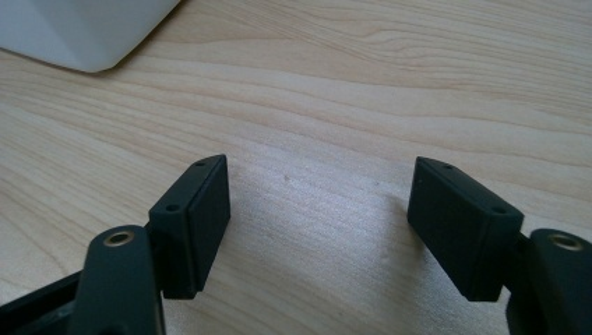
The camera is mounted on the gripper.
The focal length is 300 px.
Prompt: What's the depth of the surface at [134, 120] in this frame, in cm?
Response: 12.6 cm

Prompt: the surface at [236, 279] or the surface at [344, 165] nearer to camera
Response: The surface at [236, 279]

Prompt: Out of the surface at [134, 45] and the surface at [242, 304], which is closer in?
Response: The surface at [242, 304]

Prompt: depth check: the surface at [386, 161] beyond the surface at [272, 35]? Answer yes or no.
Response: No

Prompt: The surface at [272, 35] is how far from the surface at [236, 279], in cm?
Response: 11.6 cm

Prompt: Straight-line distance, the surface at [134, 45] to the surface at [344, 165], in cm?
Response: 11.1 cm

